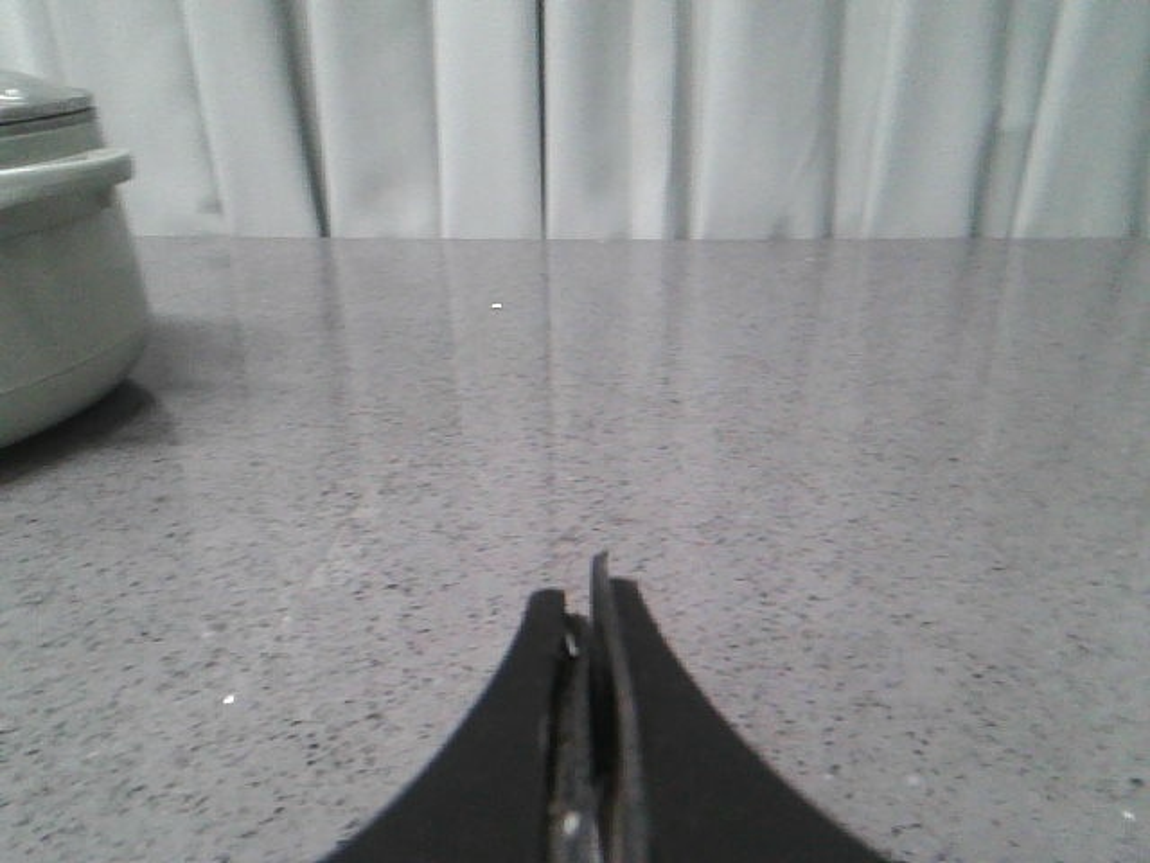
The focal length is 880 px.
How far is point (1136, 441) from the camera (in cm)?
38.3
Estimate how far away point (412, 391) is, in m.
0.454
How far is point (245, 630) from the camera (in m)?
0.274
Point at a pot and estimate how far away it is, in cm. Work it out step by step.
Location: (74, 306)
Edges: (74, 88), (74, 410)
Size in pixels = 410 - 88 = 322 px
Physical size ≈ 14.2 cm
Depth = focal length * physical size / size in pixels = 880 * 14.2 / 322 = 38.8 cm
